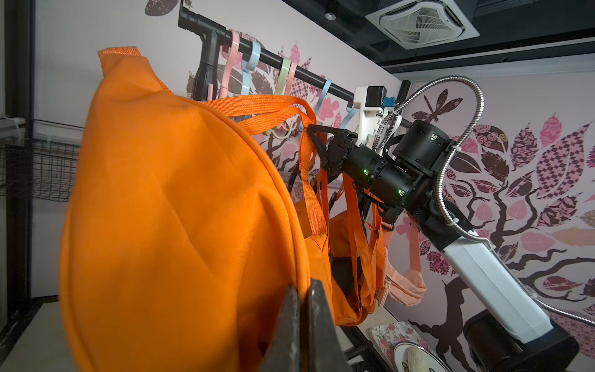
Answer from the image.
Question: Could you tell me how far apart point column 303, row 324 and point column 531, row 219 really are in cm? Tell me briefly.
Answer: Estimated: 91.5 cm.

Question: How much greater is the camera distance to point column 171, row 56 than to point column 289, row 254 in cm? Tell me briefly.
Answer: Looks like 48.2 cm.

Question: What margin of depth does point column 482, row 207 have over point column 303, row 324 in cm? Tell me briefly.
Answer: 66.6 cm.

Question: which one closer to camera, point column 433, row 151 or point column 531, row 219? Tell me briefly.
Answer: Point column 433, row 151.

